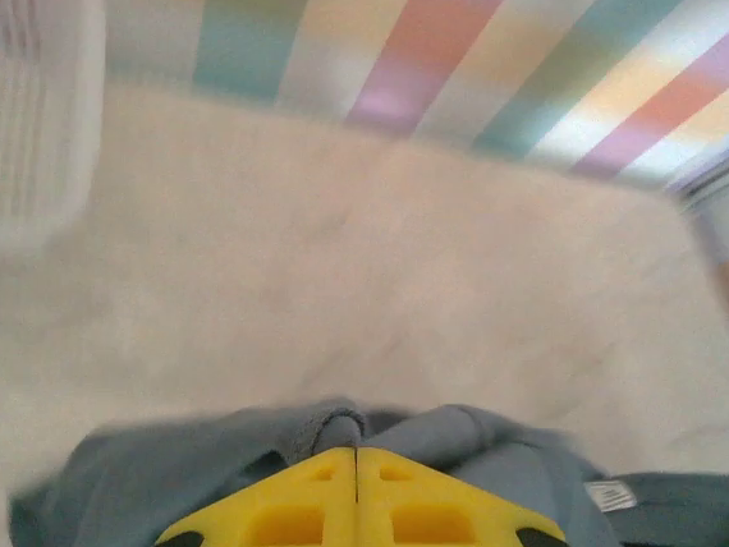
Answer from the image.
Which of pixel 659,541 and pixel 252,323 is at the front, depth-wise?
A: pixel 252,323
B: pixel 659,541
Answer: B
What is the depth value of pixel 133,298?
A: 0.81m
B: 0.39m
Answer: B
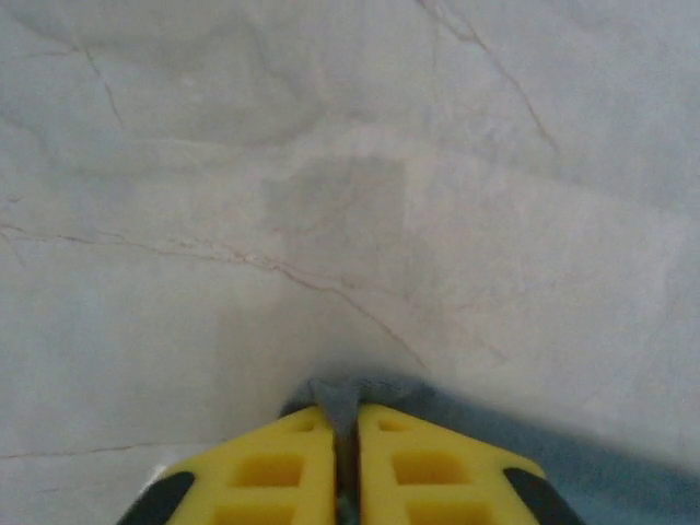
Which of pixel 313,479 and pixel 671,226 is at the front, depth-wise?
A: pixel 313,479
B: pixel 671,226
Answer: A
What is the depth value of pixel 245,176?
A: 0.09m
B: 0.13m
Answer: A
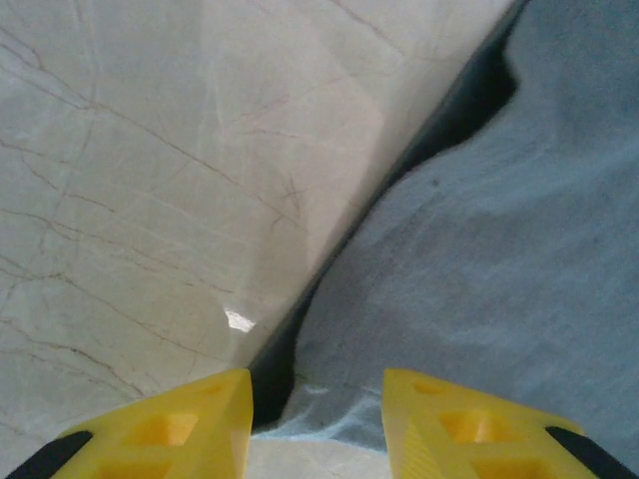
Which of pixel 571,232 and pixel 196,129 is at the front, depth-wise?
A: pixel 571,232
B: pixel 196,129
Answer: B
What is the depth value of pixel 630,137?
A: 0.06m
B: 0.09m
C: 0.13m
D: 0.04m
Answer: C
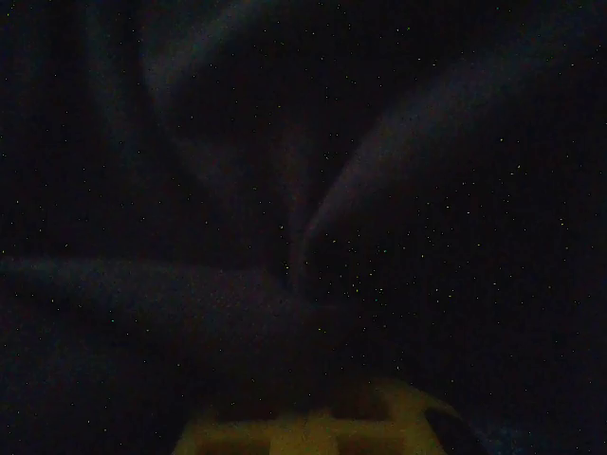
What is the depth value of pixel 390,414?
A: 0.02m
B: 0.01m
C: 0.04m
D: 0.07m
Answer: D
